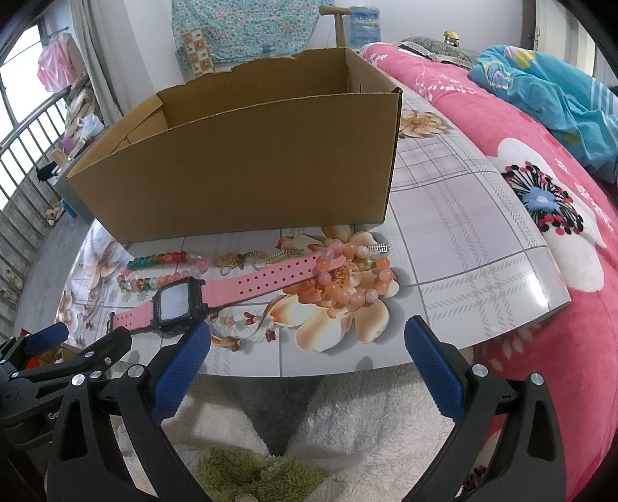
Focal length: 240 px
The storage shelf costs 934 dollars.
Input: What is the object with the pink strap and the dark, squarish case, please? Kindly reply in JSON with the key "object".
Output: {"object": "watch"}
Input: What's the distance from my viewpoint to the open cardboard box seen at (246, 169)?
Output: 17.5 cm
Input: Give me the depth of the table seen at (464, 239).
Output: 18.9 cm
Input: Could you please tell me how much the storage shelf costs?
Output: The storage shelf costs 934 dollars.
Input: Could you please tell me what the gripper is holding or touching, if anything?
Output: The gripper doesn't appear to be holding anything.
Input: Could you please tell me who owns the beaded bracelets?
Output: Sorry, the photo can't show that.
